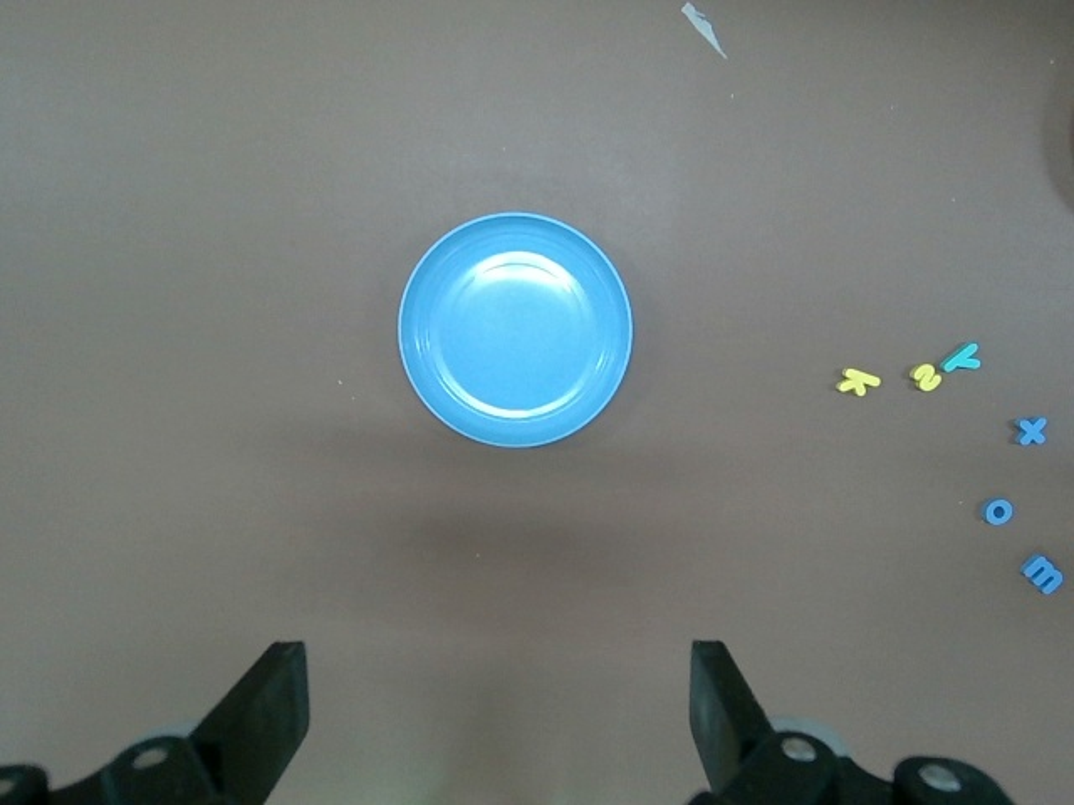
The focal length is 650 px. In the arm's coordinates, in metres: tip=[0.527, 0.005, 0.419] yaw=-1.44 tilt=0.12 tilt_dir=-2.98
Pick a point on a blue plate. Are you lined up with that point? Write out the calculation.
Blue plate: pixel (516, 327)
Spot straight below the gripper: (528, 385)
Gap right in the picture ≈ -0.011 m
Gap up in the picture ≈ 0.050 m
Picture right, in the arm's axes = (cos(yaw), sin(yaw)) = (cos(-1.44), sin(-1.44)) = (0.130, -0.991)
Picture up, in the arm's axes = (-sin(yaw), cos(yaw)) = (0.991, 0.130)
Move = gap right * picture right + gap up * picture up = -0.011 * (0.130, -0.991) + 0.050 * (0.991, 0.130) = (0.048, 0.017) m
Goal = tip + move = (0.527, 0.005) + (0.048, 0.017) = (0.575, 0.022) m
Distance to move = sqrt(0.048^2 + 0.017^2) = 0.051 m
Lined up (within 0.02 m)? 0.051 >= 0.02, so no
